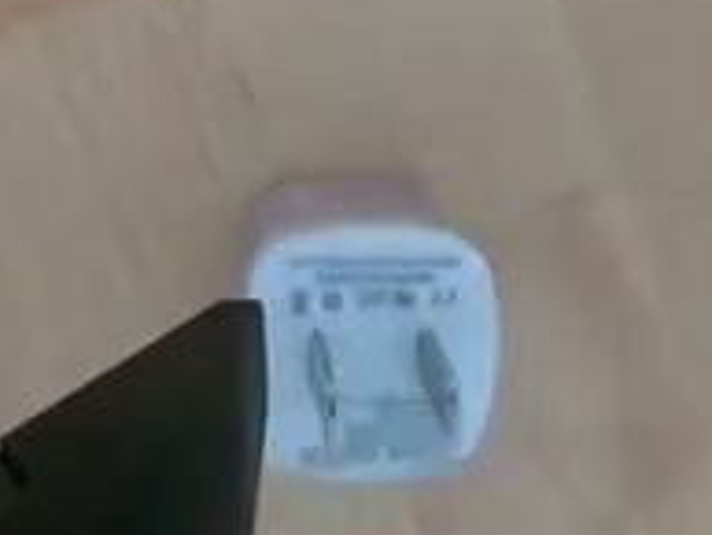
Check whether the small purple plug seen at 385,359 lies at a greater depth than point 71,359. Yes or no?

no

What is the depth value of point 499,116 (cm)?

16.4 cm, roughly.

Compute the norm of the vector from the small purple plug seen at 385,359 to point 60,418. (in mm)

Somewhere around 59 mm.

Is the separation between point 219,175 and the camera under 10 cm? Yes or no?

no

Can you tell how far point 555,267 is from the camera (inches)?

It's roughly 6.8 in from the lens.

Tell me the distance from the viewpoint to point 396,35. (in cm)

15.9 cm.

